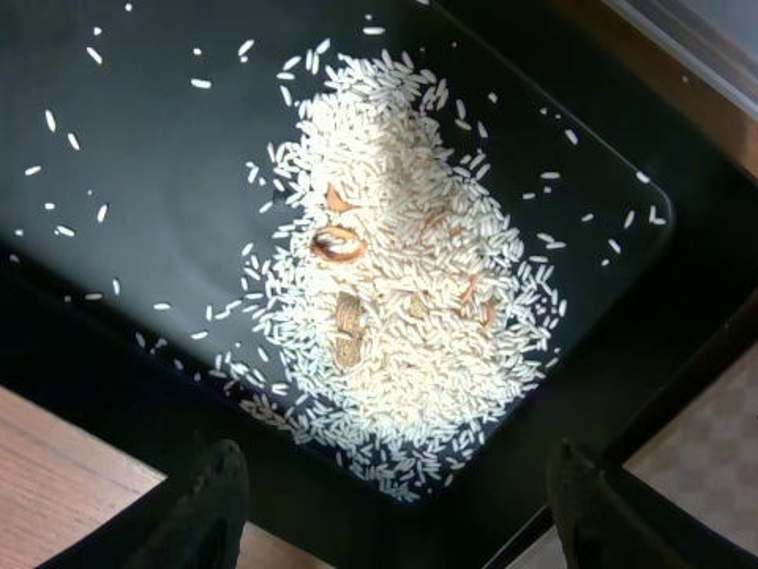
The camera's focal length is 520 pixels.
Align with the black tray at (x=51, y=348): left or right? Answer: Left
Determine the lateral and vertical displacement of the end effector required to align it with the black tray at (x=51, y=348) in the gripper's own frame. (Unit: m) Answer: 0.121 metres left, 0.027 metres down
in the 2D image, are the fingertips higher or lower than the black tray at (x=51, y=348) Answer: Lower
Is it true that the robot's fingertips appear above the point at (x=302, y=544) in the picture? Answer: Yes
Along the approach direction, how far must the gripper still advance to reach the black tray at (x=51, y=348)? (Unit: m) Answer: 0.081 metres
